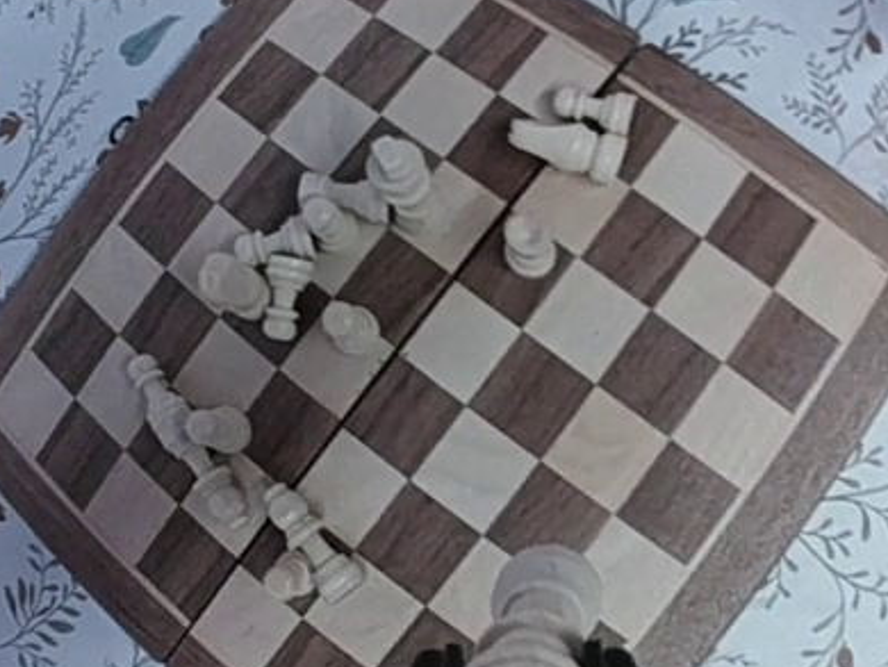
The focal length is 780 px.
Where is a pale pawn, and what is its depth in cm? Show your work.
Position in the image: (529, 242)
Opposite edges: (530, 217), (530, 278)
Size in the image = 278 − 217 = 61 px
Real size ≈ 2.0 cm
Depth = focal length × real size / size in the image = 780 × 2.0 / 61 = 25.6 cm
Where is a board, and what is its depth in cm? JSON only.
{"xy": [650, 406], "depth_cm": 24.7}
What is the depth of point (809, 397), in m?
0.246
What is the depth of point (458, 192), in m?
0.263
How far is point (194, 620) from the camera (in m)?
0.239
